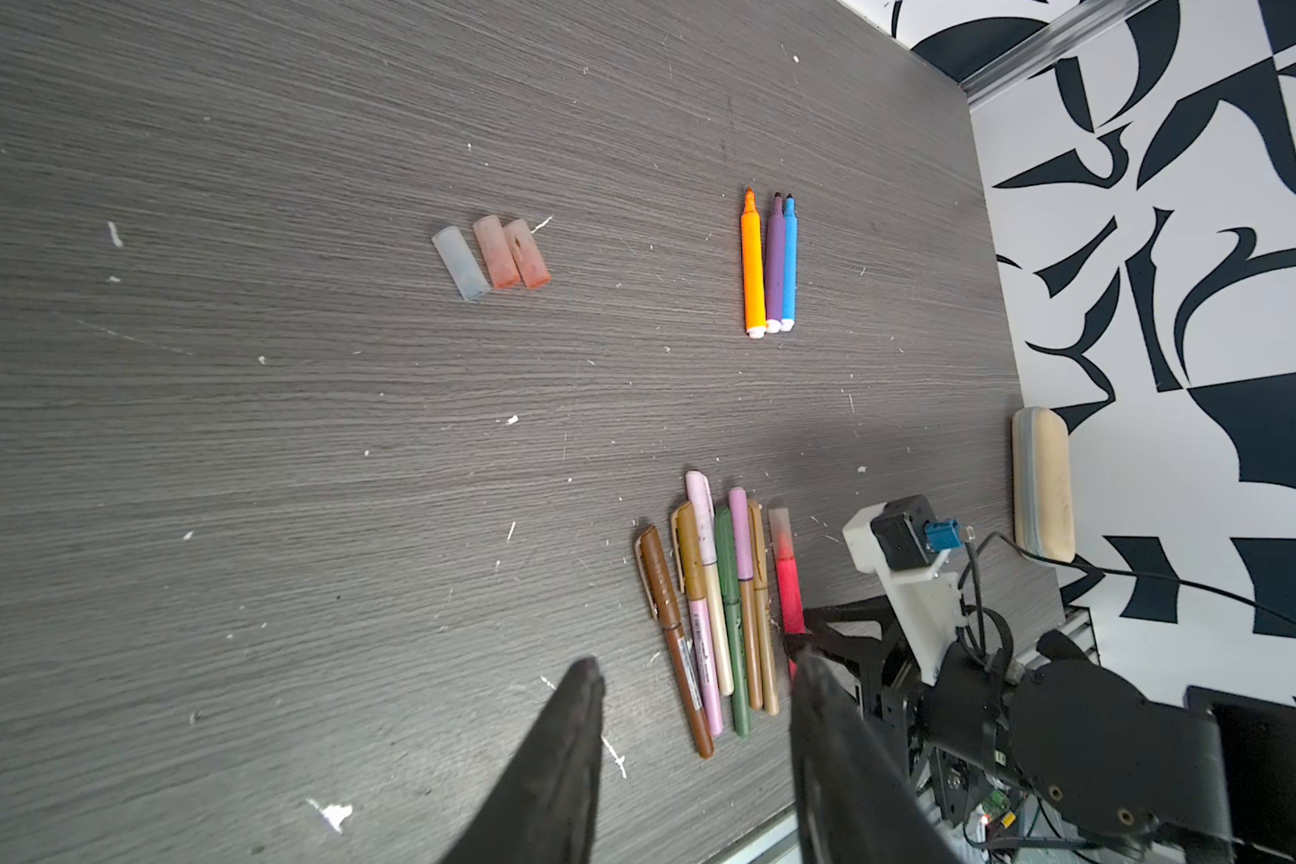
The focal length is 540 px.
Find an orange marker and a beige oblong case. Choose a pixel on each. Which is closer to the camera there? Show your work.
Orange marker: pixel (751, 215), depth: about 44.5 cm
Beige oblong case: pixel (1039, 432), depth: about 65.6 cm
Comparison: 44.5 < 65.6
Answer: orange marker
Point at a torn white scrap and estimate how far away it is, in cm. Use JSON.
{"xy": [335, 813], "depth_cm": 23.2}
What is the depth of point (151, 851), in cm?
20.0
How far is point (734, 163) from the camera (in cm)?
46.1
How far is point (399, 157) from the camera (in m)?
0.295
